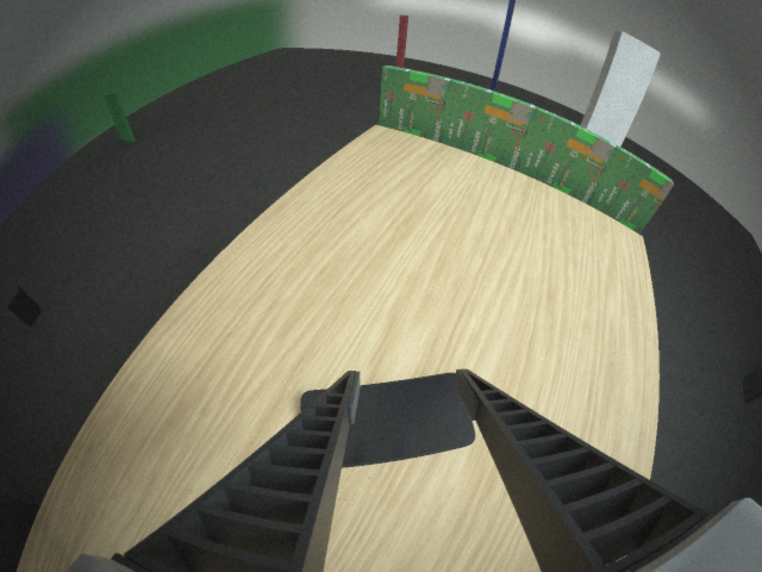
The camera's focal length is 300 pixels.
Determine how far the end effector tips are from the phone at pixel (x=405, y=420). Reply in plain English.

Estimated at 13.0 cm.

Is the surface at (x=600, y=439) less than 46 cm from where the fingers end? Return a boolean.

true

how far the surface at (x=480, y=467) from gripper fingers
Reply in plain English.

Approximately 16.4 cm.

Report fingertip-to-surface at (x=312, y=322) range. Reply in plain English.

The gap is 18.5 cm.

